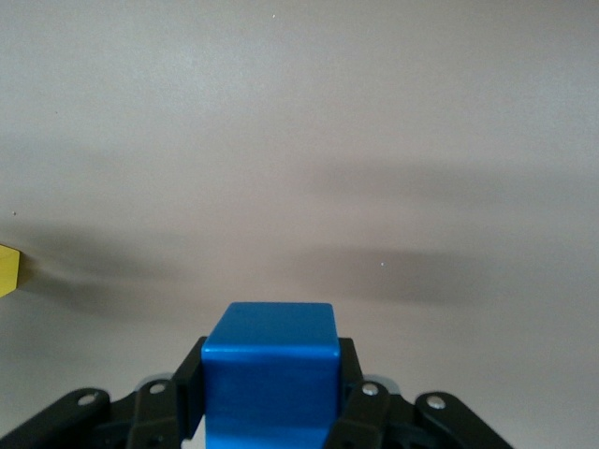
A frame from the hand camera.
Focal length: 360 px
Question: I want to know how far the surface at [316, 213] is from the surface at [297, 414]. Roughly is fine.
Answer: 23 centimeters

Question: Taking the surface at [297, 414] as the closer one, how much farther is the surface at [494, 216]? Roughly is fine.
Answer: 21 centimeters

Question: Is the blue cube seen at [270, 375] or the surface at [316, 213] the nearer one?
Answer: the blue cube seen at [270, 375]

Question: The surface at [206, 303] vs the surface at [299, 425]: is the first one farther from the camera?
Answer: yes

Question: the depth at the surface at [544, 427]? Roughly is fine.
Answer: 40 centimeters

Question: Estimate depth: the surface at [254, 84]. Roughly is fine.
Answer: 33 centimeters

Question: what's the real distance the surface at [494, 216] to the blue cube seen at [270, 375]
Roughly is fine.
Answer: 29 centimeters

